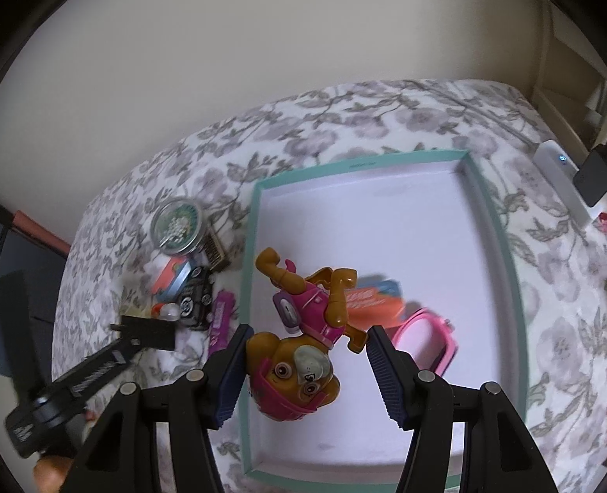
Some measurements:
What's the distance to the point at (459,130) from the camera position (cm)? Leave out the unit.
Answer: 23.6
What's the distance to the point at (135,362) from the camera position (cm)? Leave out the unit.
Answer: 24.9
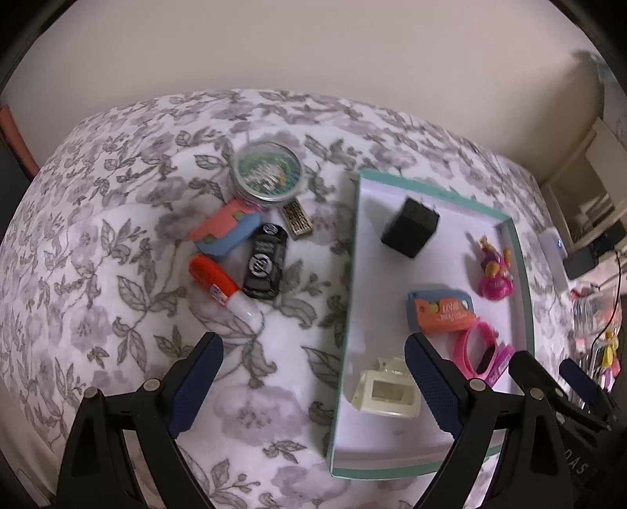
What's the distance to the point at (144,321) from the camera position (cm)? Leave out the unit.
Answer: 19.1
What's the distance to the point at (273,349) from the camera position (cm)? Leave out the unit.
Answer: 19.5
